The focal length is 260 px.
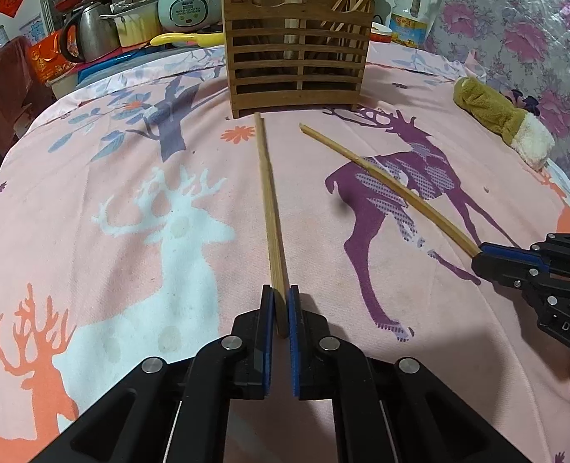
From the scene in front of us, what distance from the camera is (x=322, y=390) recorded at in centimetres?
6.6

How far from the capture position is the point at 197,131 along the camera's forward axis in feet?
0.704

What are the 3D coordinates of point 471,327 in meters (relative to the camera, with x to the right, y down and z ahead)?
(0.114, 0.059, 0.118)

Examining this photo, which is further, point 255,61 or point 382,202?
point 255,61

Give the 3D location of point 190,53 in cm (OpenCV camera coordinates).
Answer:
(-17.9, -33.9, 37.7)

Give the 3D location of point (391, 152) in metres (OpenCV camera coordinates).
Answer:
(0.096, -0.071, 0.210)

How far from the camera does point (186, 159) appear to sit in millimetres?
188

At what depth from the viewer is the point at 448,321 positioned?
0.121m

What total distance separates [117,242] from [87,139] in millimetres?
174

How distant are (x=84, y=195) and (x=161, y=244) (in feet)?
0.328

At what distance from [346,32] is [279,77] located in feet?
0.275

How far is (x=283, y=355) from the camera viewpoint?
0.110m

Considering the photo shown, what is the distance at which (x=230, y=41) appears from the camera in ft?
0.582

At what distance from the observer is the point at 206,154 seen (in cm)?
19.3

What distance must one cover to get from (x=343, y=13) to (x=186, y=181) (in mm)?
211

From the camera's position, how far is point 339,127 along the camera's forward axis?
9.09 inches

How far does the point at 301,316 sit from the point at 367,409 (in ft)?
0.157

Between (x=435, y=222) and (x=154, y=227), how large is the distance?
0.635 feet

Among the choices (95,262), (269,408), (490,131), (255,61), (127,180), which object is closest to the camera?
(269,408)

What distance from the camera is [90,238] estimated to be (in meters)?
0.139

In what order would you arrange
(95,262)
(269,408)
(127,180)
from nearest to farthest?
(269,408)
(95,262)
(127,180)

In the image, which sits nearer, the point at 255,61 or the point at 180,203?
the point at 180,203

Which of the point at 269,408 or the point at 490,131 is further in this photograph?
the point at 490,131
